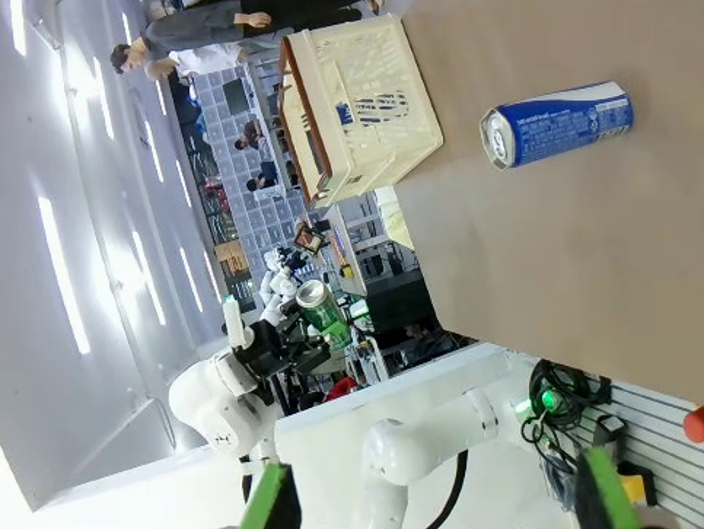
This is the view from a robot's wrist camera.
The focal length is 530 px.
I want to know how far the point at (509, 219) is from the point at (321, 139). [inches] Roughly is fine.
12 inches.
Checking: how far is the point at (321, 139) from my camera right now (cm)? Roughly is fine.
77 centimeters.
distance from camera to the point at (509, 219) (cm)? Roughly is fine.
69 centimeters.
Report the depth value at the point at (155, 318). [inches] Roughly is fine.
176 inches.
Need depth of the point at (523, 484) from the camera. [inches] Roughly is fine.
78 inches.
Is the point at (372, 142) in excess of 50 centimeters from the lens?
Yes.
